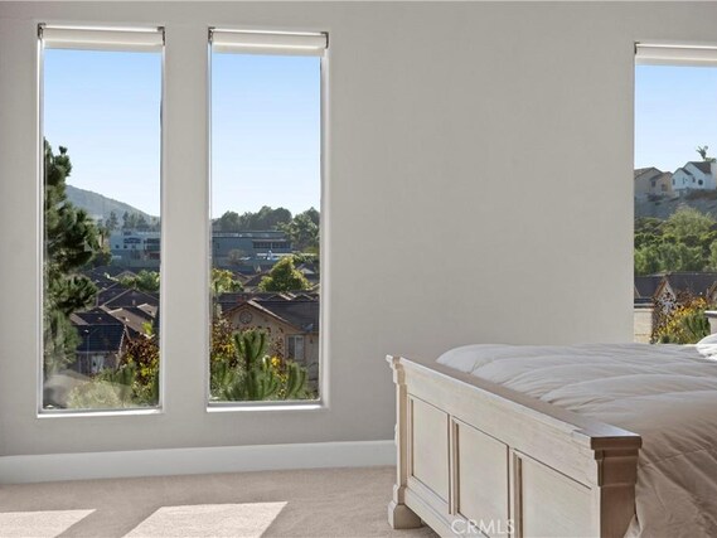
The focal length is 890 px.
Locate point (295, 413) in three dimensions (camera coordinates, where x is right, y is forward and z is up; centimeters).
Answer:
(-35, 494, -80)

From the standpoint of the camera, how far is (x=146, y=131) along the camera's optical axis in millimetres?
4957

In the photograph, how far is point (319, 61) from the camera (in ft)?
16.7

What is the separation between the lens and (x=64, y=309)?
16.0 ft

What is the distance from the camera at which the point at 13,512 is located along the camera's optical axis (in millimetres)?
4077

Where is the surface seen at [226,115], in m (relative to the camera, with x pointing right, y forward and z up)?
(-0.75, 5.05, 0.87)

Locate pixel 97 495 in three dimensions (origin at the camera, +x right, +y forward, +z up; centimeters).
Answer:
(-126, 435, -110)

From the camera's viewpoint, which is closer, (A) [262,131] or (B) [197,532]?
(B) [197,532]

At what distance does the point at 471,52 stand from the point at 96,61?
82.3 inches

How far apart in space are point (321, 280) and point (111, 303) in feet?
3.82

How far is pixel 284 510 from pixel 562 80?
9.46ft

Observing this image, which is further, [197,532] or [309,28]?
[309,28]

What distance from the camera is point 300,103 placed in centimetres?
512

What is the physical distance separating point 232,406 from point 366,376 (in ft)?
2.49

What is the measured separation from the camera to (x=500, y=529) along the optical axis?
2583 millimetres

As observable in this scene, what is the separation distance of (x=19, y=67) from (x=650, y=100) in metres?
3.60

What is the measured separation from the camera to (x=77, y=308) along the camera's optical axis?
4.90 metres

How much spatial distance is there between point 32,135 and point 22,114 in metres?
0.12

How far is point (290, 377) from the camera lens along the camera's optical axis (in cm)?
508

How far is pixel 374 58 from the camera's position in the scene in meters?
5.01
